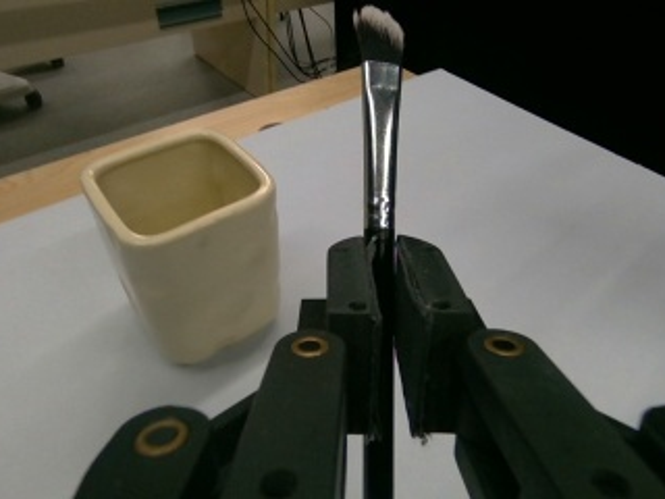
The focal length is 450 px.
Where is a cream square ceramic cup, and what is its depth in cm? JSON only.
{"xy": [183, 244], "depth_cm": 20.3}
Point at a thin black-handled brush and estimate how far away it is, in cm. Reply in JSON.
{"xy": [377, 134], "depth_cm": 10.0}
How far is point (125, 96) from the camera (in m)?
1.759
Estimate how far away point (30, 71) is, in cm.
184.5
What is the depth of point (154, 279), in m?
0.210
